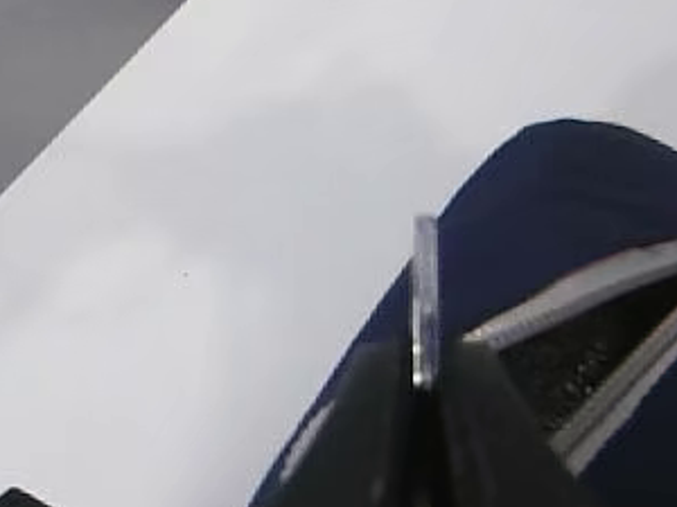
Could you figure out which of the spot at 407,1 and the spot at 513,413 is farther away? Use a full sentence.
Comparing the spot at 513,413 and the spot at 407,1, the more distant object is the spot at 407,1.

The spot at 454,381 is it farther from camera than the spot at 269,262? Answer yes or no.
No

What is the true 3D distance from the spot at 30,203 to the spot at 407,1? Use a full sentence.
The direct distance between the spot at 30,203 and the spot at 407,1 works out to 28.0cm.

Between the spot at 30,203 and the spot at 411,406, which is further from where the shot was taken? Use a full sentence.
Of the pair the spot at 411,406 and the spot at 30,203, the one farther out is the spot at 30,203.

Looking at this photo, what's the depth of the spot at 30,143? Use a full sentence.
Measured from the camera, the spot at 30,143 is 141.3cm away.

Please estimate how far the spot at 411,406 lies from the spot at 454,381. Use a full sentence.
As the crow flies, the spot at 411,406 to the spot at 454,381 is 0.6cm.

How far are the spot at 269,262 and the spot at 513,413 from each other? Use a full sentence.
As the crow flies, the spot at 269,262 to the spot at 513,413 is 49.5cm.

